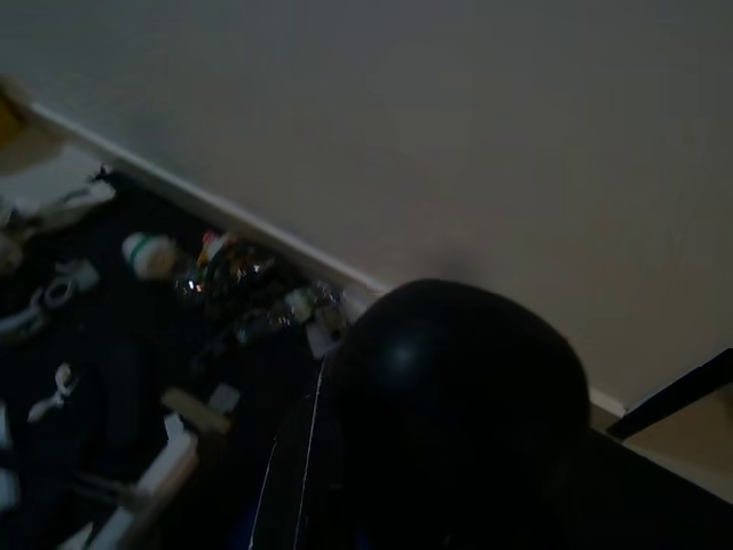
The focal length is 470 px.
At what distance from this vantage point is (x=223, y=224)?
0.81 metres

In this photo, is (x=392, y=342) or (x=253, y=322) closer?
(x=392, y=342)

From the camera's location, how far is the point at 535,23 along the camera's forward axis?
30.2 centimetres

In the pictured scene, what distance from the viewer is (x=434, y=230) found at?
1.688ft

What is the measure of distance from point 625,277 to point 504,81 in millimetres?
208

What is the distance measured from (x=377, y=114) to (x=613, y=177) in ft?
0.69

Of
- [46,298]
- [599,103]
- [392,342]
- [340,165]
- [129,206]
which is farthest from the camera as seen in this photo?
[129,206]

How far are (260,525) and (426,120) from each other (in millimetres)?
390

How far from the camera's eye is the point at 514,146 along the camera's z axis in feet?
1.24

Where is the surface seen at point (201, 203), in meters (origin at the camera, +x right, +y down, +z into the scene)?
(-0.281, -0.115, 0.814)

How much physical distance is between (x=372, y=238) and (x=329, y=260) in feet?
0.40

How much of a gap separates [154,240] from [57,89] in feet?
1.13

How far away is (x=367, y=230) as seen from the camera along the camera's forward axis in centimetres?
59.1

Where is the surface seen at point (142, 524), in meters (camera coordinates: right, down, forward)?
(-0.240, 0.279, 0.510)

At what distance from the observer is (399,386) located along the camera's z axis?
81 mm

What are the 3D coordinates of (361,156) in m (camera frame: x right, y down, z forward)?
(-0.001, -0.119, 0.494)

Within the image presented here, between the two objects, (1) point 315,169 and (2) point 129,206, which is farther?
(2) point 129,206

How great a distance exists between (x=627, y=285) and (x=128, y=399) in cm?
64.0

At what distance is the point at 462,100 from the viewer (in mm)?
376

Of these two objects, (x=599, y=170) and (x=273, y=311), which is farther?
(x=273, y=311)

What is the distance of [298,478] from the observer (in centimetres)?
7.1

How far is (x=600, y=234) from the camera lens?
1.294ft

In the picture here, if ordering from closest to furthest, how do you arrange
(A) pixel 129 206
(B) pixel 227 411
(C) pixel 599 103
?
(C) pixel 599 103 < (B) pixel 227 411 < (A) pixel 129 206
